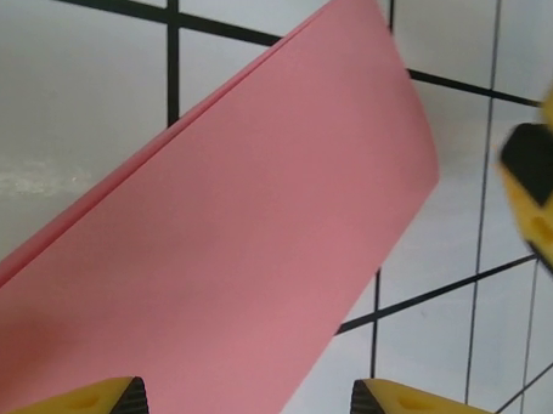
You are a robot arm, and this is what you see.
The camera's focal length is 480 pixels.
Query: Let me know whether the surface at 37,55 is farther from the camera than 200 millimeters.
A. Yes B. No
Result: B
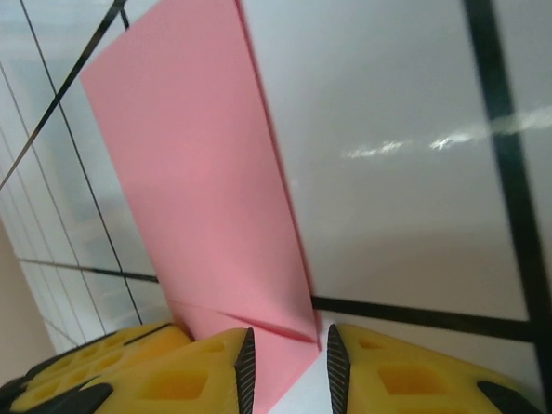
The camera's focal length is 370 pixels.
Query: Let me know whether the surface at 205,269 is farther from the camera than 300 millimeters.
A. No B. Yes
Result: A
